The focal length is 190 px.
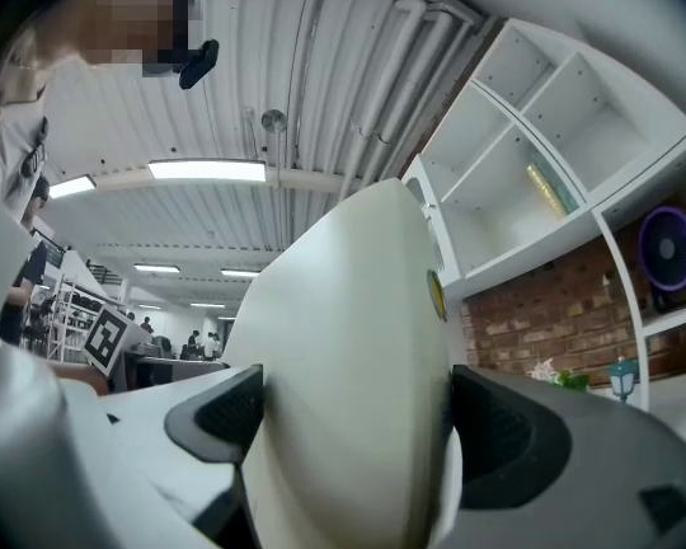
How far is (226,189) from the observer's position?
2.237 metres

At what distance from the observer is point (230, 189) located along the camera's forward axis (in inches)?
88.51

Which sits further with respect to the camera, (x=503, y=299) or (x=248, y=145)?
(x=248, y=145)

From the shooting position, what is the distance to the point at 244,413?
8.1 centimetres

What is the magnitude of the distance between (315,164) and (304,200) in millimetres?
622

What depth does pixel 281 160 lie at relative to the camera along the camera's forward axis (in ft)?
6.249

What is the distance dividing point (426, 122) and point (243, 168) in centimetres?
159.9

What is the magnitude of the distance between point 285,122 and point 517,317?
1800 mm

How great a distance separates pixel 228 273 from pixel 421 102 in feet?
13.922

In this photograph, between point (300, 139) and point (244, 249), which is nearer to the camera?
point (300, 139)

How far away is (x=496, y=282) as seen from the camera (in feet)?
2.089

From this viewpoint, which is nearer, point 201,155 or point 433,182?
point 433,182

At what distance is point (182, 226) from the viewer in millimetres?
2801

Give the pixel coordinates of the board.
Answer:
(356, 403)

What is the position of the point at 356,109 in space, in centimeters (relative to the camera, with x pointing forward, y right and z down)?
(143.3, 10.5, -149.8)

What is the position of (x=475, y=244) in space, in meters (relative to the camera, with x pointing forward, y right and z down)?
(0.655, 0.520, -0.119)

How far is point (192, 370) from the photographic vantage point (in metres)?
0.141

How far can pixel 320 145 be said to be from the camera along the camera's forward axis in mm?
1791
